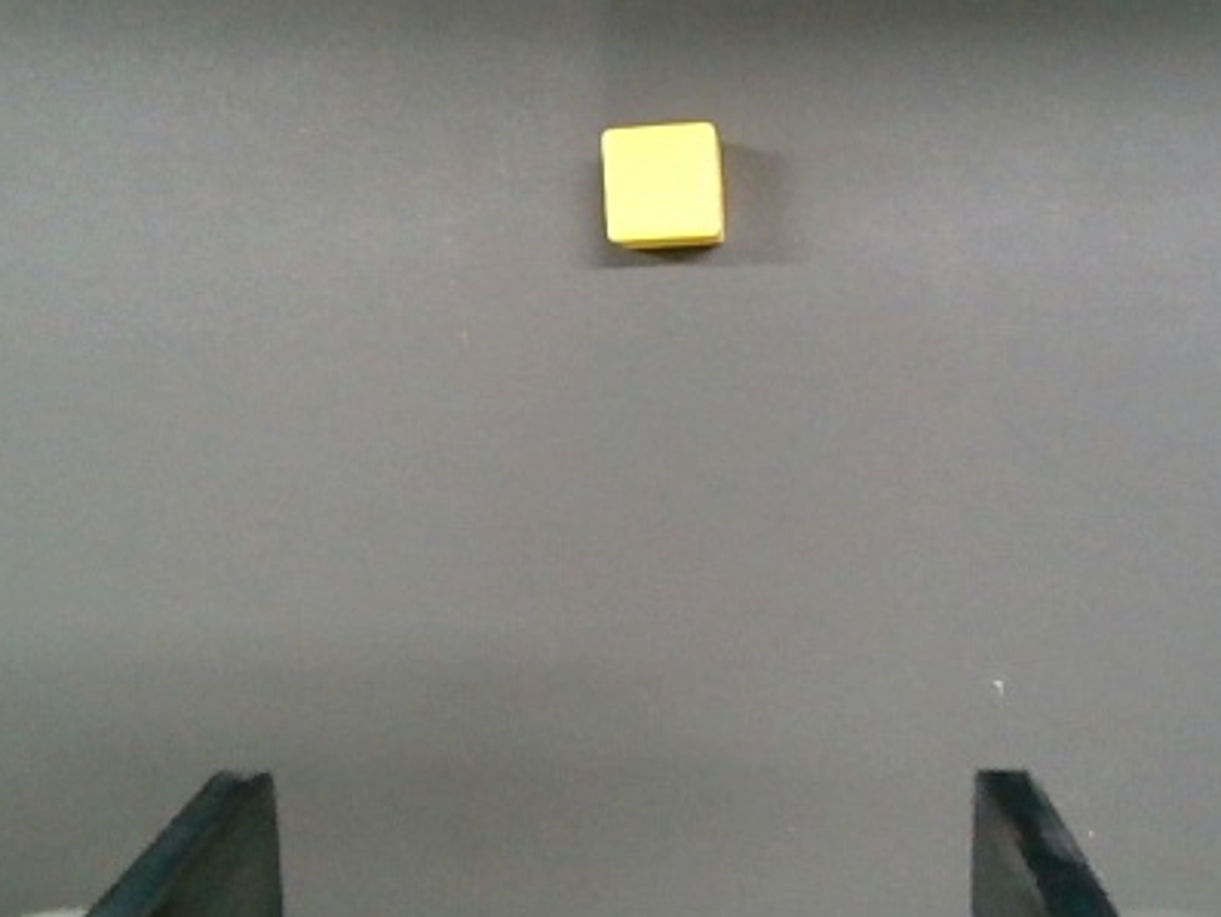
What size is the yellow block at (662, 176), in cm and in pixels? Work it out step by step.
Real span ≈ 5.3 cm
Opposite edges: (662, 127), (662, 246)
Apparent span = 246 − 127 = 119 px
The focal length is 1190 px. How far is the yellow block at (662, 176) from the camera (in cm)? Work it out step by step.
Depth = focal length × real span / apparent span = 1190 × 5.3 / 119 = 53.0 cm
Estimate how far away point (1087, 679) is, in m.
0.56
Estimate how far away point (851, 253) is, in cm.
56.3
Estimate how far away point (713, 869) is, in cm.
57.8
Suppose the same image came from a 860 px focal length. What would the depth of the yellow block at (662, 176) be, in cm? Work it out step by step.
Depth = focal length × real span / apparent span = 860 × 5.3 / 119 = 38.3 cm
